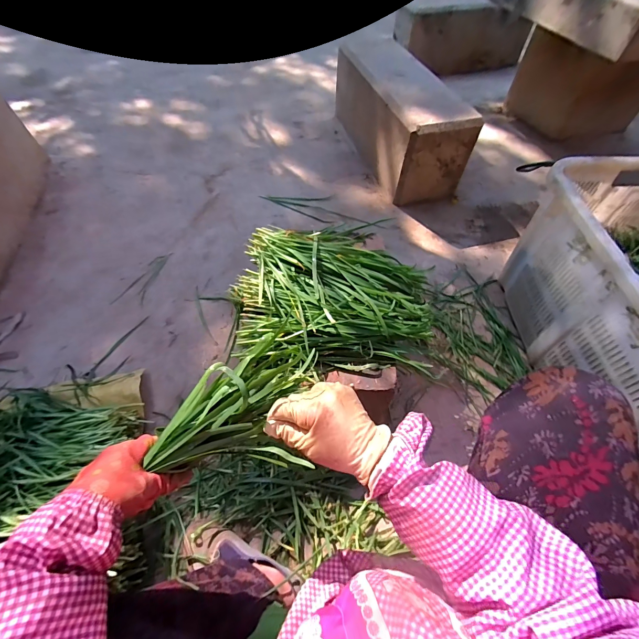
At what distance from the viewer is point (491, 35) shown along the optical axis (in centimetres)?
149.1

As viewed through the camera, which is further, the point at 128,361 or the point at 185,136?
the point at 185,136

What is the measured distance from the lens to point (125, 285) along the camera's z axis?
2.972ft

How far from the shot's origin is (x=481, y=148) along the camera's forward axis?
1251mm

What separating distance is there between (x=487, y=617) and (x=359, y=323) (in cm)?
40.6

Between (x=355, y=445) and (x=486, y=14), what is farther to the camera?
(x=486, y=14)

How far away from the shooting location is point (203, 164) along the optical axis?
4.056 ft

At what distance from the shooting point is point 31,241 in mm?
973

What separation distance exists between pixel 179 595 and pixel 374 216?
3.497 feet

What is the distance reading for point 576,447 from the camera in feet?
1.021

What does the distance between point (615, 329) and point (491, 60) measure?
5.689ft

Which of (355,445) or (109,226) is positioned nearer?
(355,445)

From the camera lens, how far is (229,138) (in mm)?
1338

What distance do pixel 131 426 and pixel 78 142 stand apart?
127.1 cm

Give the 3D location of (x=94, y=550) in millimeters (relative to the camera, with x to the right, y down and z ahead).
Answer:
(-187, 191, 255)

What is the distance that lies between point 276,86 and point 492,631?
6.355 feet

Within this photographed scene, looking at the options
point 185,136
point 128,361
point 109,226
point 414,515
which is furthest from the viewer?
point 185,136

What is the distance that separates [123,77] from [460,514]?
7.053ft

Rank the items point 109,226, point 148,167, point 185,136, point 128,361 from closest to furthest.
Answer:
1. point 128,361
2. point 109,226
3. point 148,167
4. point 185,136

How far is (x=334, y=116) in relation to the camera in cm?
139.7

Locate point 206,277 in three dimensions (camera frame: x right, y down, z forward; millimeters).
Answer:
(-343, -128, 935)

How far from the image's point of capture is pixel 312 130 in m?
1.364

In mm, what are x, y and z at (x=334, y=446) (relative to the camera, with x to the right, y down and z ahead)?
(14, 119, 289)
